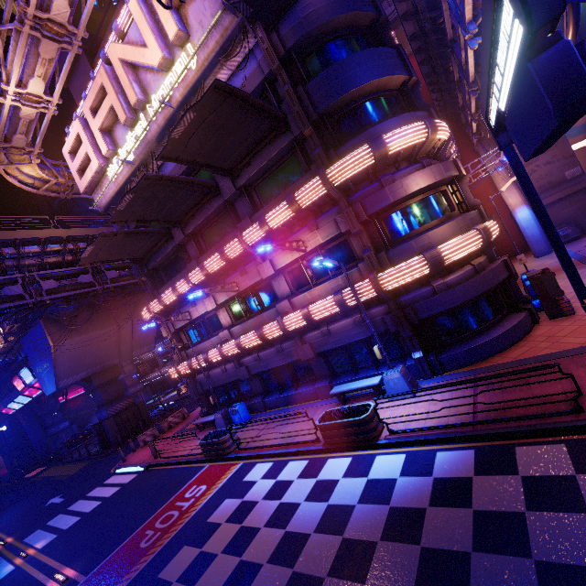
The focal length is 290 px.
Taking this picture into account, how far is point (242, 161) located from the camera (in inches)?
566

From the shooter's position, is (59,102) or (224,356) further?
(59,102)

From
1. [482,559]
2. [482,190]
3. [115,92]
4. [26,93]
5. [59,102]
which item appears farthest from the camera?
[482,190]

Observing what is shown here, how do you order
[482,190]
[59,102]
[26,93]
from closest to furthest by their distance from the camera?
[26,93]
[59,102]
[482,190]

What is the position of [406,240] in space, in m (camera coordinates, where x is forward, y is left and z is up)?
(11.95, -4.61, 2.15)

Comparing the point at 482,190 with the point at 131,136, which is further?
the point at 482,190

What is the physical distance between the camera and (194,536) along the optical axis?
30.6 feet

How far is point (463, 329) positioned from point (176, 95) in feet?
56.4

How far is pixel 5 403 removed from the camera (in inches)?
1585

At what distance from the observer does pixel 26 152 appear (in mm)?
22422

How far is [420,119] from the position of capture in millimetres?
11375

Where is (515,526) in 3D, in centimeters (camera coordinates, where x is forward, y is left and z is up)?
(526, -398, -420)

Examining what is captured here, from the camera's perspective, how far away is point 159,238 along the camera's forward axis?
17.8 metres

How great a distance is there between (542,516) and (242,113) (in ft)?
46.4

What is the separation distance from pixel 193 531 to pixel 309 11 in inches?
773

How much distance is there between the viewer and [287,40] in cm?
1215

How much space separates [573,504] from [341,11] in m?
16.7

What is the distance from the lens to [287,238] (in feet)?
46.9

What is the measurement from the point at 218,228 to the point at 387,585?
16.3m

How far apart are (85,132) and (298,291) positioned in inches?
660

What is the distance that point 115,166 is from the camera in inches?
721

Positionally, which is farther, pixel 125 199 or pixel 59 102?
pixel 59 102

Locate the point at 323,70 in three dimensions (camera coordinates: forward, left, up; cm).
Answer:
(1180, -124, 895)
